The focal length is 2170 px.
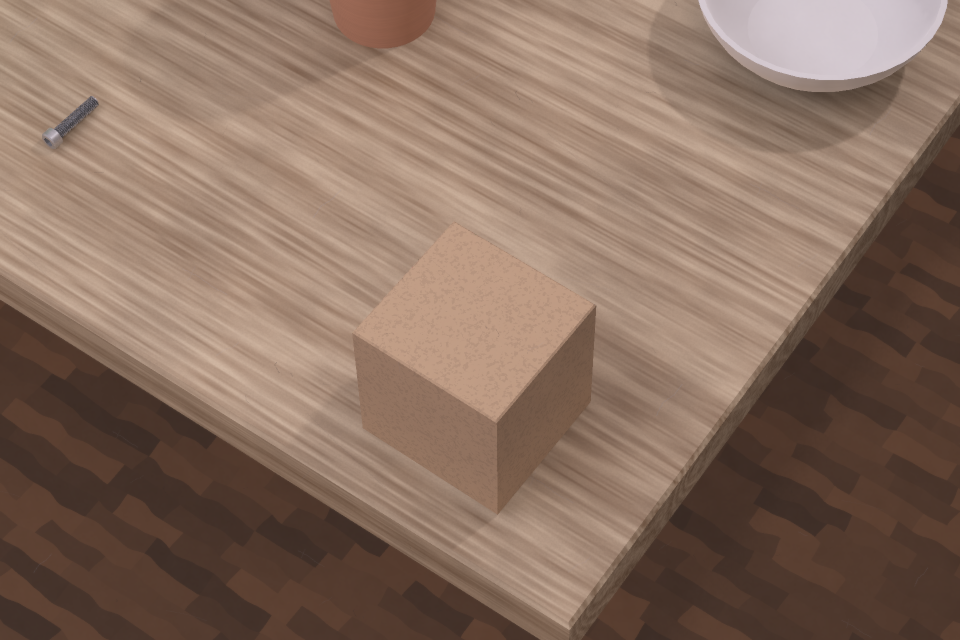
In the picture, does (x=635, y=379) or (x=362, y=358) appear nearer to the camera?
(x=362, y=358)

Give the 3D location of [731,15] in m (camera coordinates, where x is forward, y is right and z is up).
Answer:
(1.048, 0.121, 0.147)

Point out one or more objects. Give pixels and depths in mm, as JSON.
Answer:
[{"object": "box", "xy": [475, 365], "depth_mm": 861}]

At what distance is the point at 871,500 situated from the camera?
67.71 inches

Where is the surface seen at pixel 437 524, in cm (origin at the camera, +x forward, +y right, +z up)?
(90.9, -1.8, -8.6)

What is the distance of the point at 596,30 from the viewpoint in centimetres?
105.7

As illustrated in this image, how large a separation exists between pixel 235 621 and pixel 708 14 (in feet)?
2.661

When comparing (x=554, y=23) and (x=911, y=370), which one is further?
(x=911, y=370)

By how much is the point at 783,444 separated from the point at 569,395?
868 mm

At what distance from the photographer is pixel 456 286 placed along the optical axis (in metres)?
0.882

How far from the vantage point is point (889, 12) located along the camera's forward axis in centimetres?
105.0

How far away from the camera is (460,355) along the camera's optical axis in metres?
0.864

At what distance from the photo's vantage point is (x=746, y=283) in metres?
0.974

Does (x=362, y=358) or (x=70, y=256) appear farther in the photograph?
(x=70, y=256)

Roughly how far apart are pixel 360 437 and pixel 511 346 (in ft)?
0.330

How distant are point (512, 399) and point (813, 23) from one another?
0.305m

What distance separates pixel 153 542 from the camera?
1707 mm

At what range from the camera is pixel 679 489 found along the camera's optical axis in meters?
0.928
